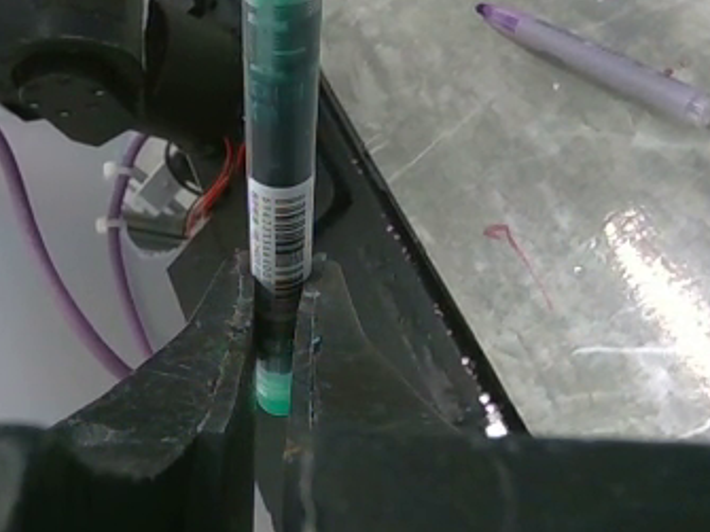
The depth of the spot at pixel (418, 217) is 34.6 cm.
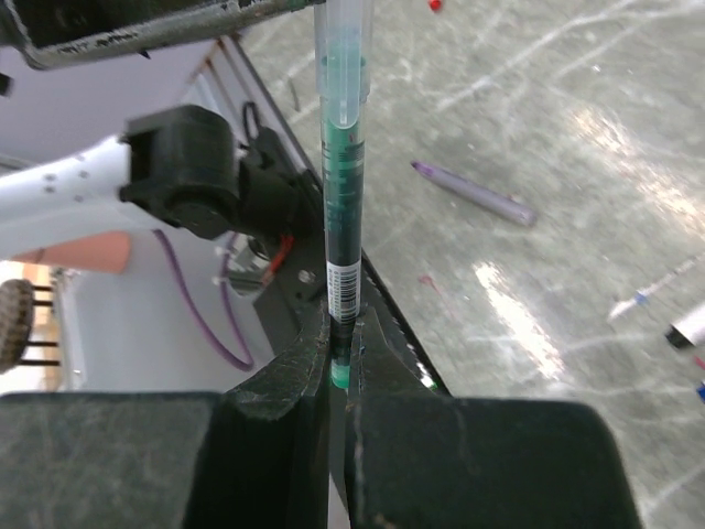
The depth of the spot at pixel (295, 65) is 46.1 cm.
